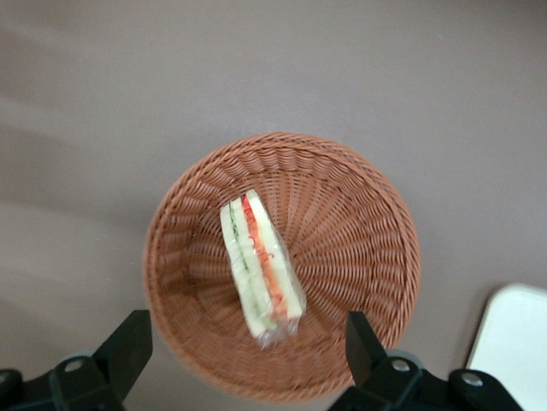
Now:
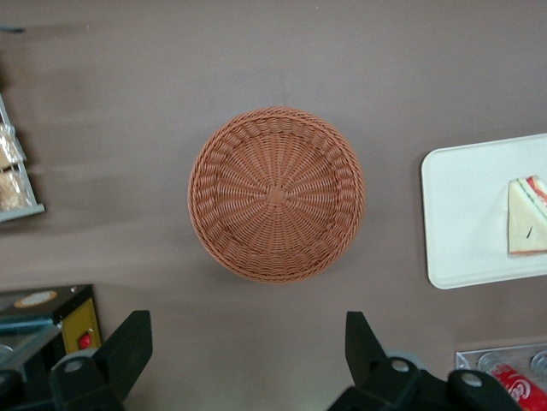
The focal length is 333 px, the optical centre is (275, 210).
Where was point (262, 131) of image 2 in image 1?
[300, 168]
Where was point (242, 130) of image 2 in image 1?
[273, 155]
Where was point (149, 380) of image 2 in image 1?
out of view
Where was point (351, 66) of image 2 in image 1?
[453, 133]
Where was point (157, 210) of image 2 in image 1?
[104, 213]
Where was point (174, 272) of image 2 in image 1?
[90, 311]
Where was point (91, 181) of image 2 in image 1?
[23, 133]
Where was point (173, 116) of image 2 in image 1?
[184, 95]
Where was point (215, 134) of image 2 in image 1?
[233, 146]
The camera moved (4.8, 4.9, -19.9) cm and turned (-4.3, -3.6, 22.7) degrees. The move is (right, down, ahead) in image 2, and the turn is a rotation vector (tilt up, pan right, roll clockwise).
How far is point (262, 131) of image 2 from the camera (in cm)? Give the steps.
In image 1: (300, 168)
Lens distortion: small
Corrected for the turn = (300, 168) rotated by (4.3, 3.6, -22.7) degrees = (298, 132)
Shift in x = 298 - 262 = 36 px
Pixels from centre = 298 - 275 = 23 px
Depth = (focal length * move right - pixels from centre * move ahead) / shift = (333 * 4.8 - 23 * (-19.9)) / 36 = (1598.4 - (-457.7)) / 36 = 2056.1 / 36 = 57.1 cm
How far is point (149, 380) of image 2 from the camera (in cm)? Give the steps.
In image 1: out of view, so can't triangulate
Estimated depth ~ 66.2 cm
